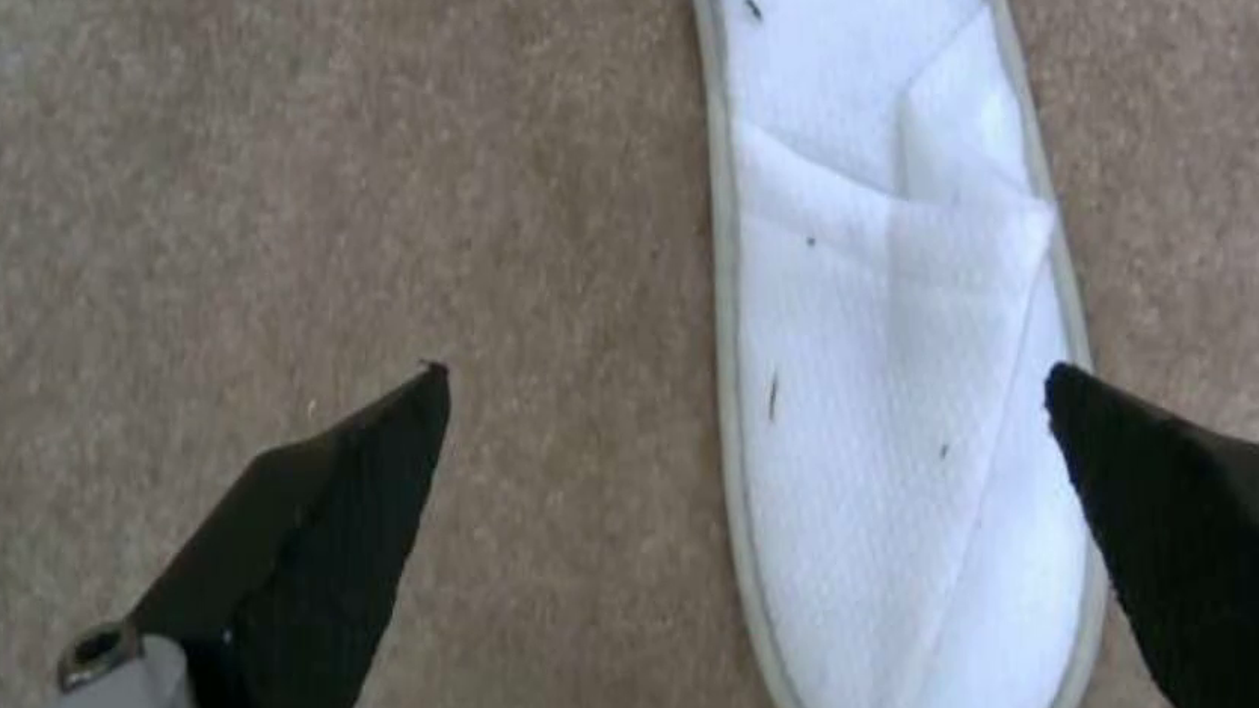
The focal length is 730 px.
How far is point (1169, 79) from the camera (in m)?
0.223
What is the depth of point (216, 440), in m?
0.248
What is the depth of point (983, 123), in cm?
21.7
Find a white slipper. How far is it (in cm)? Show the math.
Location: (920, 574)
Edges: (718, 347), (1081, 315)
Span in the image = √((1081 − 718)² + (347 − 315)²) = 364 px
True span ≈ 11.2 cm
Depth = focal length × true span / span in the image = 730 × 11.2 / 364 = 22.5 cm
